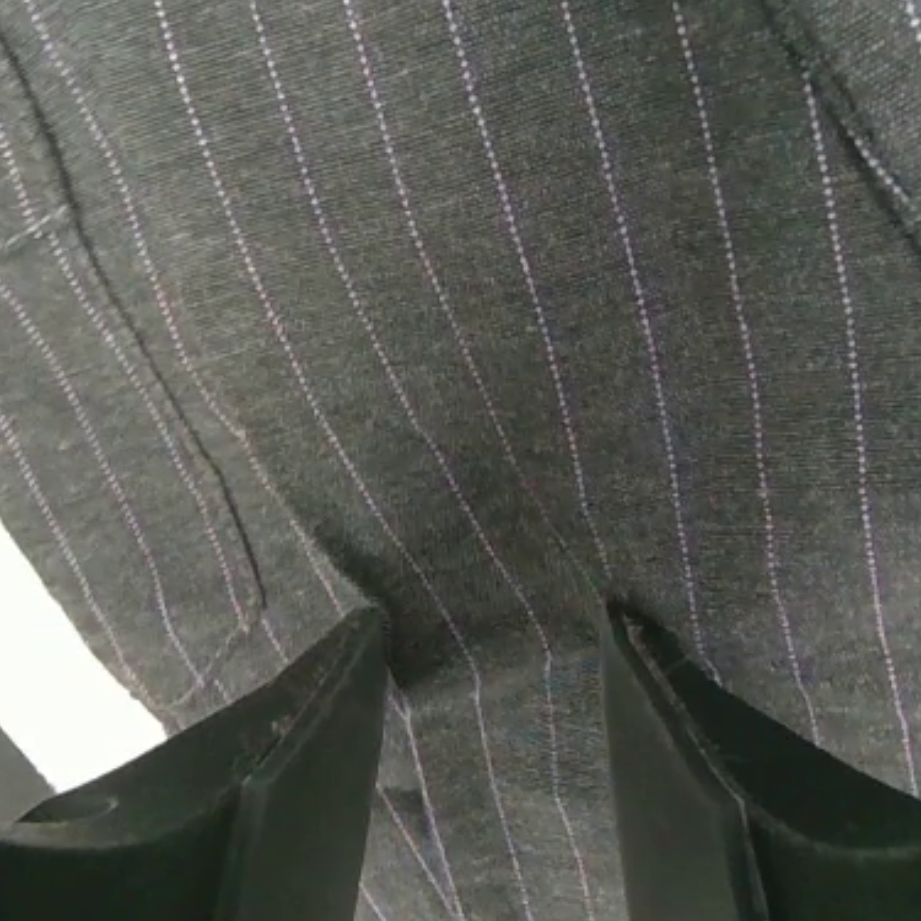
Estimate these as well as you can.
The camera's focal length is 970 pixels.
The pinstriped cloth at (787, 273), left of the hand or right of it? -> right
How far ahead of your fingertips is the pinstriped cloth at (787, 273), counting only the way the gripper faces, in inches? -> 0.4 in
